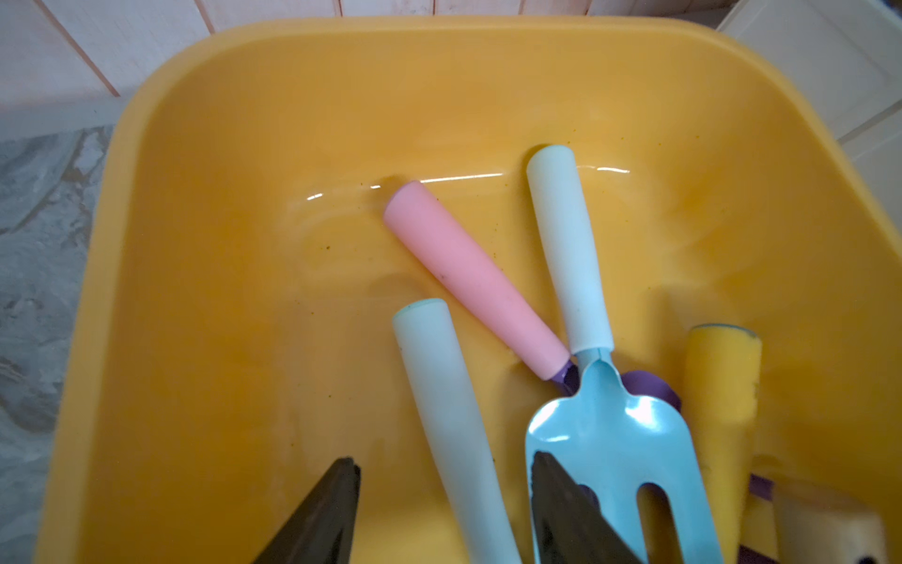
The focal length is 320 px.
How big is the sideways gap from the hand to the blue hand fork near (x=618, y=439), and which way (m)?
right 0.065 m
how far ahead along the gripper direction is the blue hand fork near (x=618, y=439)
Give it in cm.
1.9 cm
